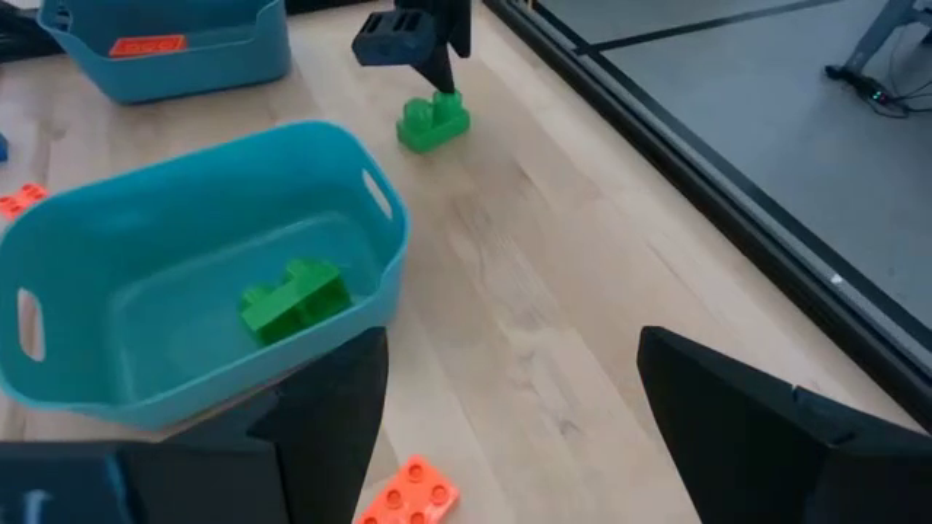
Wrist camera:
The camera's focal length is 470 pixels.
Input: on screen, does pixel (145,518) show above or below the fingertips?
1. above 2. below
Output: 2
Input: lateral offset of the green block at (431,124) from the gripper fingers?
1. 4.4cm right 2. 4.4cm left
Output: 2
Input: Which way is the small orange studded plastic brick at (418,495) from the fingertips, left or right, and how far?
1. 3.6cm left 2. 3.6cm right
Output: 1
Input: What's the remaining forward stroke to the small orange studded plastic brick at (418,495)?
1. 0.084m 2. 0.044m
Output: 1
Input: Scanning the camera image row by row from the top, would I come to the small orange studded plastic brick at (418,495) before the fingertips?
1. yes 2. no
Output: 2
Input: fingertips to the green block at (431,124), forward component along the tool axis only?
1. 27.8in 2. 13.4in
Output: 2
